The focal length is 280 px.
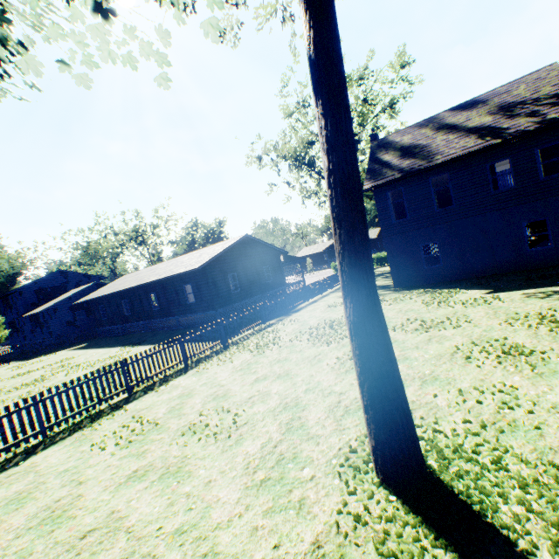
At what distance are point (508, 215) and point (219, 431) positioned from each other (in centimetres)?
1778

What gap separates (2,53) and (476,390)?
13.2 meters

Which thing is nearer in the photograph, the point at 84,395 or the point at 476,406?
the point at 476,406

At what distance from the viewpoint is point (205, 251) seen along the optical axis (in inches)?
992

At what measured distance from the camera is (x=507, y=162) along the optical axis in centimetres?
2227

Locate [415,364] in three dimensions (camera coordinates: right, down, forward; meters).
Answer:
(3.49, 2.19, 7.19)

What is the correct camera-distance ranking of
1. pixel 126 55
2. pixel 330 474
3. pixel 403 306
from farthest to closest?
pixel 403 306
pixel 126 55
pixel 330 474

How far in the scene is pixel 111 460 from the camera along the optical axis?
238 inches

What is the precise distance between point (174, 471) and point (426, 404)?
4.95 meters

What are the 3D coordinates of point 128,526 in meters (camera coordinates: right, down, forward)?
(-2.25, 3.69, 4.18)

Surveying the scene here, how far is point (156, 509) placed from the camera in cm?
431

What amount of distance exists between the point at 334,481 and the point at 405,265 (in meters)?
16.6

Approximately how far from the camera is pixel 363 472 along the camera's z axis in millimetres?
4098

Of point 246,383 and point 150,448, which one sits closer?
point 150,448

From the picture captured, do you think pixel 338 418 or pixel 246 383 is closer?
pixel 338 418

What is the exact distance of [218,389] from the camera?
340 inches

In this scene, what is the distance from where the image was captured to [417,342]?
859cm

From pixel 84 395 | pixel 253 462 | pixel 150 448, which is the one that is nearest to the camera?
pixel 253 462

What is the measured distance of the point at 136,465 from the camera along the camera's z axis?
18.5 feet

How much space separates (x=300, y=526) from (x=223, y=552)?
1.00 metres

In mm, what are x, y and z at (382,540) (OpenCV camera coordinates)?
(1139, 2893, 3102)

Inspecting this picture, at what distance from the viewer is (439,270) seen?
1733 cm

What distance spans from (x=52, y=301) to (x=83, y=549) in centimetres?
4079
